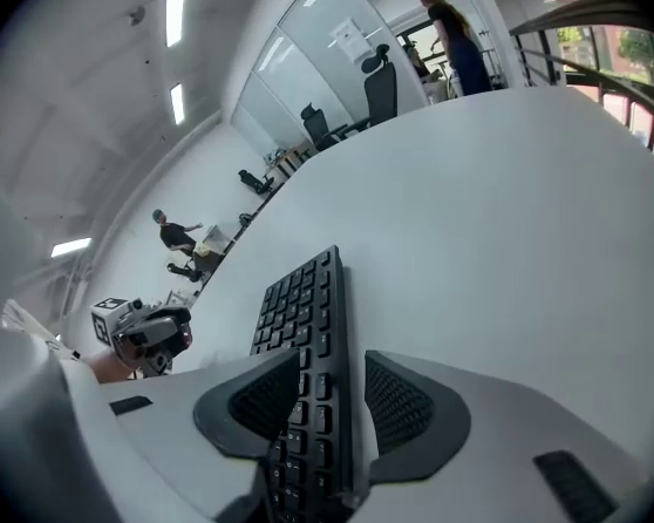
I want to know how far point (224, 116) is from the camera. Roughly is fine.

Roughly 3.7 m.

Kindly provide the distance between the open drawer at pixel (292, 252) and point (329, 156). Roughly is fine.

Not in this picture.

